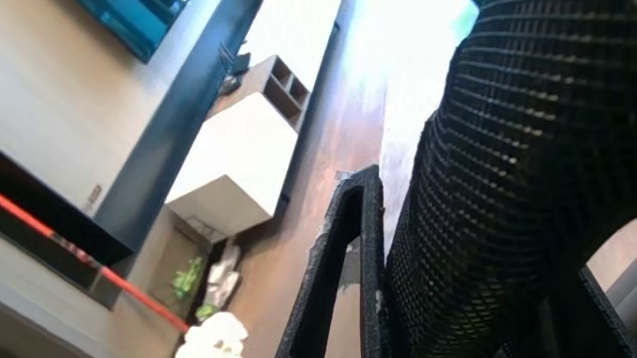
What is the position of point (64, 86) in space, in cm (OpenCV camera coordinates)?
(-105.2, -38.3, 270.1)

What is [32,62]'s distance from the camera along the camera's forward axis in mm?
2612

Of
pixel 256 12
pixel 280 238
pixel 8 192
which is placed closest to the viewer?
pixel 8 192

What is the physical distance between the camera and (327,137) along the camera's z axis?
328.7cm

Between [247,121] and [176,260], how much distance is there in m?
0.716

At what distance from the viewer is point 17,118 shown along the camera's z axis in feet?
8.126

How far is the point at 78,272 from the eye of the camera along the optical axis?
2481mm

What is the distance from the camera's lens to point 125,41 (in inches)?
118.80

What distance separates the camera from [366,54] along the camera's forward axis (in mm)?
3696

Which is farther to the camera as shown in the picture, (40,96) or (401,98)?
(401,98)

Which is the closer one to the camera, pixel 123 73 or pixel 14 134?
pixel 14 134

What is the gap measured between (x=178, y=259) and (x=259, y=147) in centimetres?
63.6

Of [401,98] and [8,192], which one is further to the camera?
[401,98]

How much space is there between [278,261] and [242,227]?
0.253m

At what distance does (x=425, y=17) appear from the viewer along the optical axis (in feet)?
11.497

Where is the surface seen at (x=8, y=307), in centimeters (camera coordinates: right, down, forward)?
(-105.1, 44.4, 217.8)

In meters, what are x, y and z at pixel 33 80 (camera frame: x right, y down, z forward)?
(-1.129, -0.389, 2.594)

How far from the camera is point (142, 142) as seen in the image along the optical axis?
2.950m

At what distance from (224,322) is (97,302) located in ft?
1.629

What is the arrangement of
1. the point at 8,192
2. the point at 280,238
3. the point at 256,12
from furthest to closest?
the point at 256,12, the point at 280,238, the point at 8,192

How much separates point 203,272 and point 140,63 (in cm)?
106.4

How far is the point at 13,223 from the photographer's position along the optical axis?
2398mm

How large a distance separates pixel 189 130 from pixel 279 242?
32.03 inches
